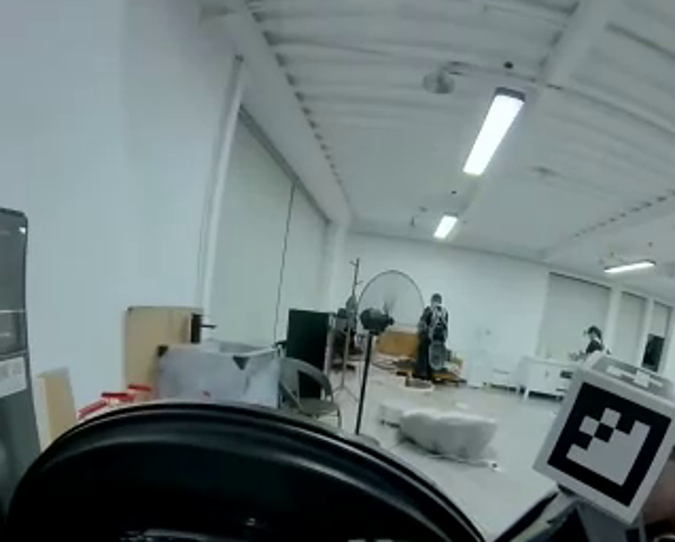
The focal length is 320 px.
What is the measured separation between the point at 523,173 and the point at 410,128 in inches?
52.02

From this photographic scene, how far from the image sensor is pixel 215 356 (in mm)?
1479

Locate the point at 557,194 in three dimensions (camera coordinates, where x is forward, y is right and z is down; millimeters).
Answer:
(3492, 2544, -1064)

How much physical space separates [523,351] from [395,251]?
2.720m

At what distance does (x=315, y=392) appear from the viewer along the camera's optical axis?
2.596 metres

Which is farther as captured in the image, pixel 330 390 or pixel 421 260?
pixel 421 260

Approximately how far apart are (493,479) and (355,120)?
3.378m

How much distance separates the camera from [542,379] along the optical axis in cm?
421.2

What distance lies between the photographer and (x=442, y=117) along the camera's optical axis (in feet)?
9.365

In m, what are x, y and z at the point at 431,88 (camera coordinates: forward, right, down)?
(1.968, 0.551, -1.161)

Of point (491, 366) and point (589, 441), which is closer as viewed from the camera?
point (589, 441)

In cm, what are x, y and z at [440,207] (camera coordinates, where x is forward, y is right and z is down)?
(482.0, 150.2, -99.5)

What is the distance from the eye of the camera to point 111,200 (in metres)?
1.330

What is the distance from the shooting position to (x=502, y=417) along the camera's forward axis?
10.475ft

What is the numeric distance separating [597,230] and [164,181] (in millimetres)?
4955

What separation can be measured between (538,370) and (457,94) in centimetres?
401.1

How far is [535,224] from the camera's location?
176.22 inches

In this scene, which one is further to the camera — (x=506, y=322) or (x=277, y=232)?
(x=506, y=322)

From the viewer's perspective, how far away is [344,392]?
12.161ft

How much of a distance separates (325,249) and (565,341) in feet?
14.382

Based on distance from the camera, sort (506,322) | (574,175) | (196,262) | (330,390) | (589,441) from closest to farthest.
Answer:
1. (589,441)
2. (196,262)
3. (330,390)
4. (574,175)
5. (506,322)

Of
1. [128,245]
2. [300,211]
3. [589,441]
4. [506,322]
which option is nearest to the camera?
[589,441]

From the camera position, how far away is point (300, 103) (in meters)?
3.005
